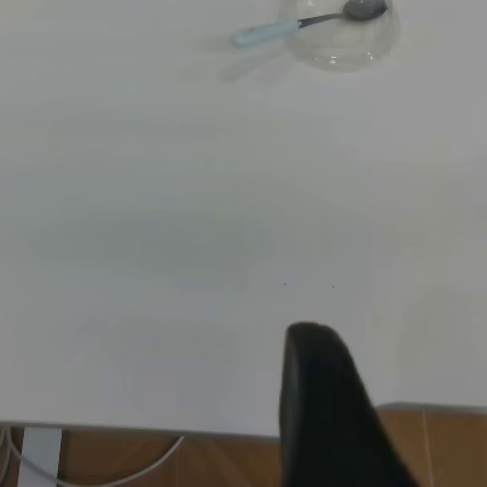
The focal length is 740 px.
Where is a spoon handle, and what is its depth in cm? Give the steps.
Pixel: (250, 36)
Endpoints: (231, 41), (299, 24)
Span in the image = √((299 - 231)² + (41 - 24)²) = 70 px
Actual span ≈ 5.4 cm
Depth = focal length × actual span / span in the image = 740 × 5.4 / 70 = 57.1 cm
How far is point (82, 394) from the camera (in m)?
0.455
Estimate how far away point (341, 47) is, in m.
0.561
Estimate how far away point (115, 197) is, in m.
0.512
